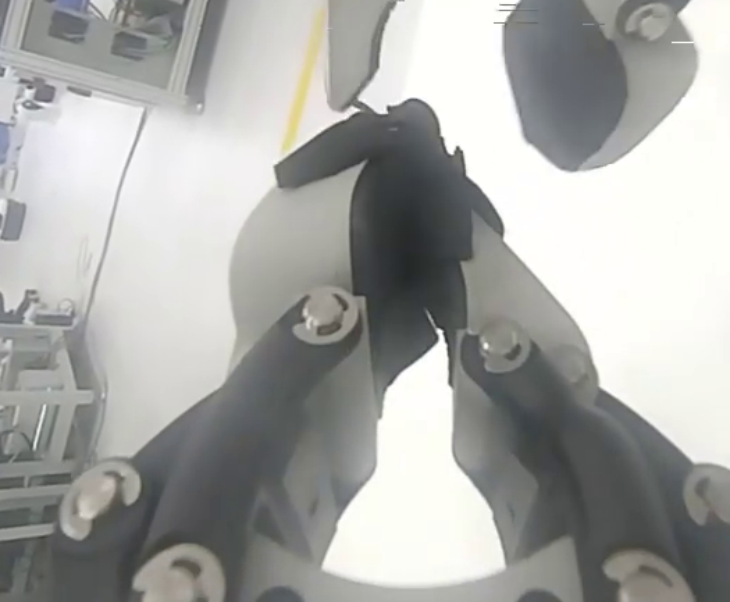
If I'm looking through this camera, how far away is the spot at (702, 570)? 0.07 m
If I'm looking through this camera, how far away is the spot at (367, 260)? 0.11 m
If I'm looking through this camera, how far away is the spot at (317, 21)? 2.22 m
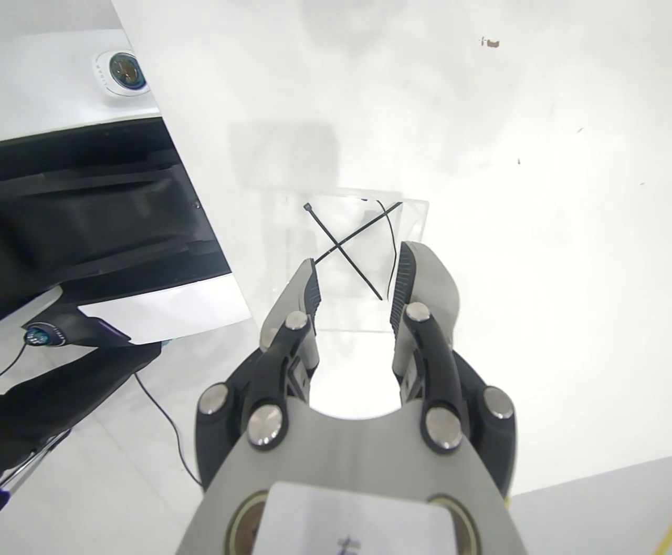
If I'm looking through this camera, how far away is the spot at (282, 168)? 0.16 m
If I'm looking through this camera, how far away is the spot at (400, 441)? 0.06 m
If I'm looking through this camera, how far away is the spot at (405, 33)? 0.14 m
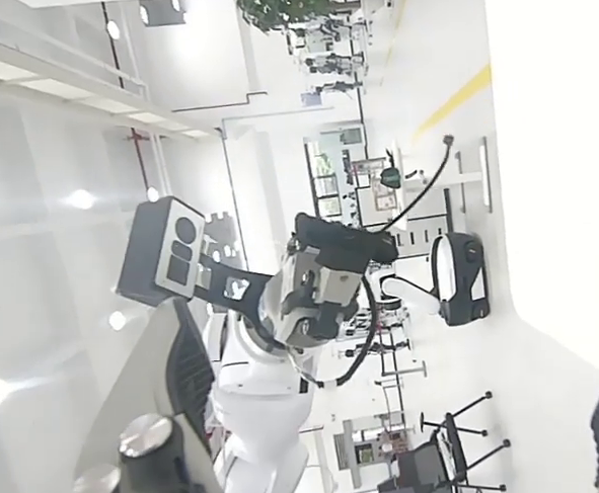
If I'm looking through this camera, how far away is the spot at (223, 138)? 7.49 m
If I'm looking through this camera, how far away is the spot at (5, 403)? 5.30 m
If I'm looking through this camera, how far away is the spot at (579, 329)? 0.48 m
